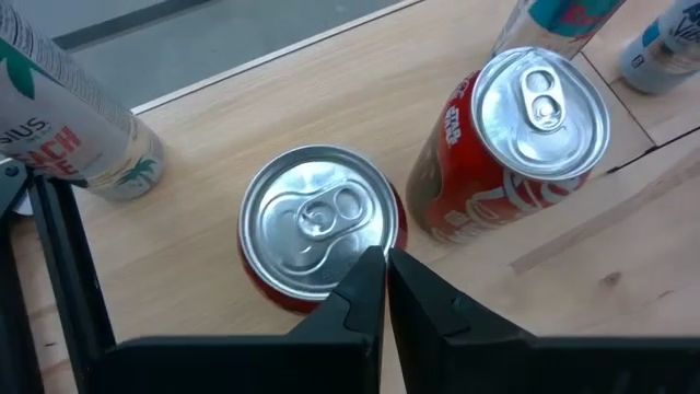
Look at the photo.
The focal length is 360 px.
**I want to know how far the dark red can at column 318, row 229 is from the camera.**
Close to 11.5 centimetres.

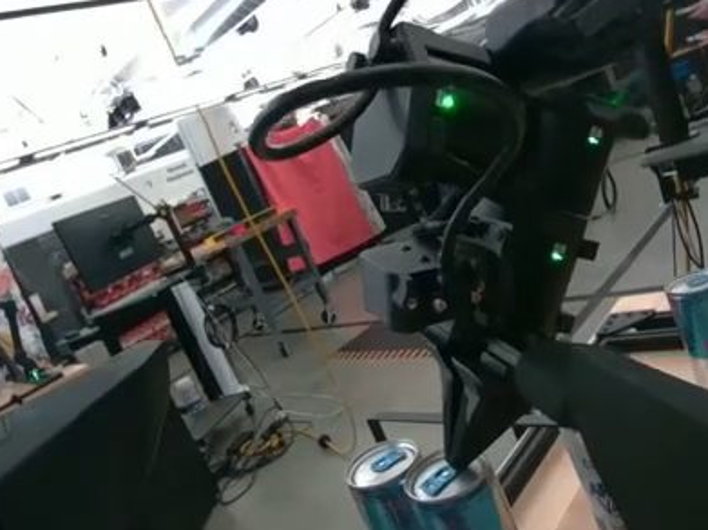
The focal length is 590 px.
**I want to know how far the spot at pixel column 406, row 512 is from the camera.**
Close to 36.1 centimetres.

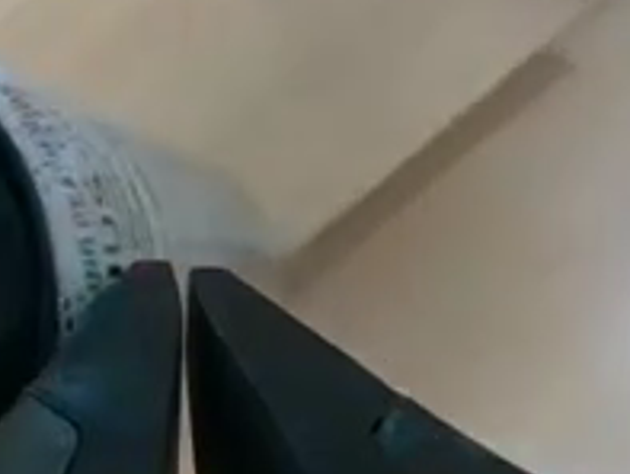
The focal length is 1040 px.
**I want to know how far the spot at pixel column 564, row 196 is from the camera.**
Close to 28.4 centimetres.

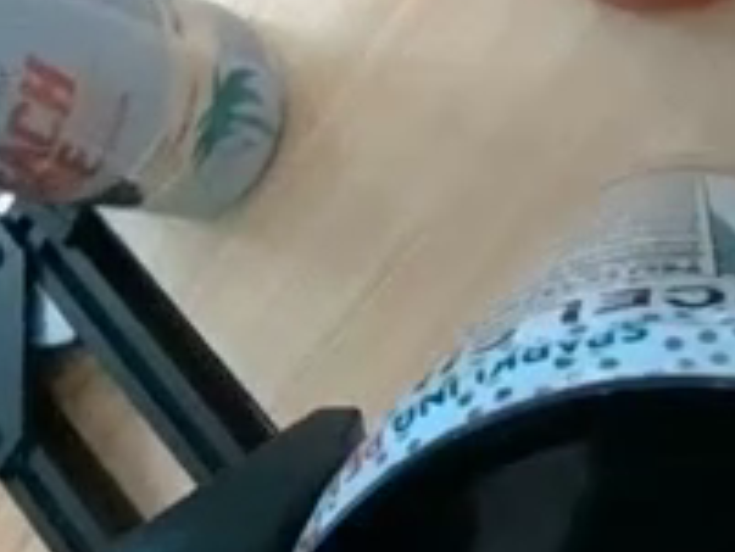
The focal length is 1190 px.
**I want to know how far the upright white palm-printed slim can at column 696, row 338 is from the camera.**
Close to 7.2 centimetres.

